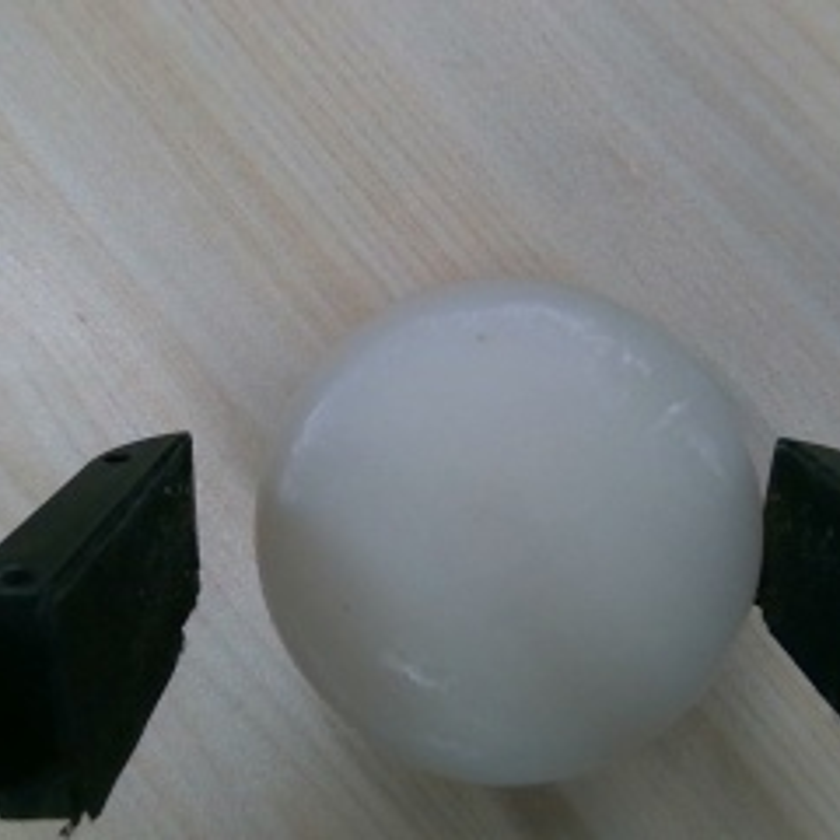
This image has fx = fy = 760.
To fit around the white ball at (512, 523), the fingers should spread 0.063 metres.
